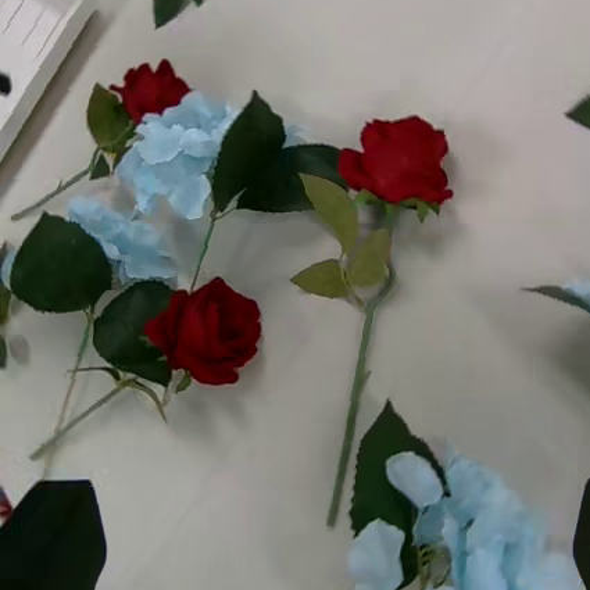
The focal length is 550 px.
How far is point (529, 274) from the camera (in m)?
0.390
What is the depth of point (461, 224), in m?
0.421
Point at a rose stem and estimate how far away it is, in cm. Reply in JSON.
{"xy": [89, 314], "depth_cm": 56.4}
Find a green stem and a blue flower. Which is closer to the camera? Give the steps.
Green stem: at (63, 185), depth ≈ 65.1 cm
Blue flower: at (132, 249), depth ≈ 51.1 cm
Depths: 51.1 < 65.1
Closer to the camera: blue flower
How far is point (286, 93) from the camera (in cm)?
53.0
